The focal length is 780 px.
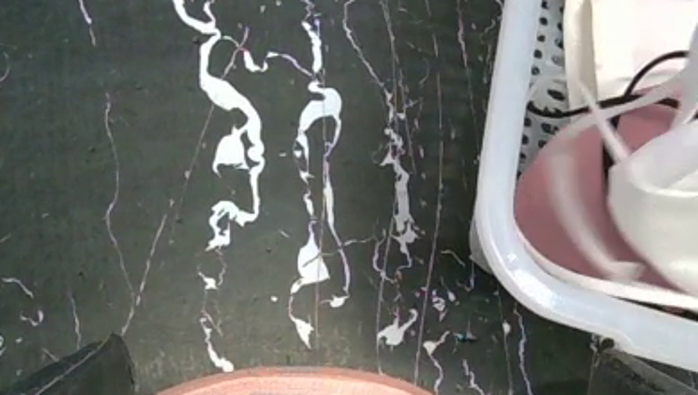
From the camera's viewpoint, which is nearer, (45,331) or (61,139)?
(45,331)

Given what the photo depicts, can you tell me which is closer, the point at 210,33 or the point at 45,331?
the point at 45,331

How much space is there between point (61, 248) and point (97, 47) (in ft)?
0.298

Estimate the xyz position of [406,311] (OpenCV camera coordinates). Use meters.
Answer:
(0.026, 0.052, 0.352)

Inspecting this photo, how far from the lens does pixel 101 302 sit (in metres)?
0.320

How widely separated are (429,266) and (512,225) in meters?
0.107

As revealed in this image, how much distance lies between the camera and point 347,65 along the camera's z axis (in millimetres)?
376

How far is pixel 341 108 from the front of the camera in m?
0.370

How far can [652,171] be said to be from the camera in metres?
0.264

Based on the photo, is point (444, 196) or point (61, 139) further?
point (444, 196)

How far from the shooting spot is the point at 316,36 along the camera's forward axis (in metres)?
0.376

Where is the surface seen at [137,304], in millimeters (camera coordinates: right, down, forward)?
(-88, 45, 323)

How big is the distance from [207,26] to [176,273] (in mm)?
115

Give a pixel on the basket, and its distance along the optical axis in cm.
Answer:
[515,99], 27.1 cm

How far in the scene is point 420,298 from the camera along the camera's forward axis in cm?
35.5

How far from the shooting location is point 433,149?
1.234 ft

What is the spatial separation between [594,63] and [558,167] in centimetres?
6.1

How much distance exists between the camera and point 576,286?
0.863 ft
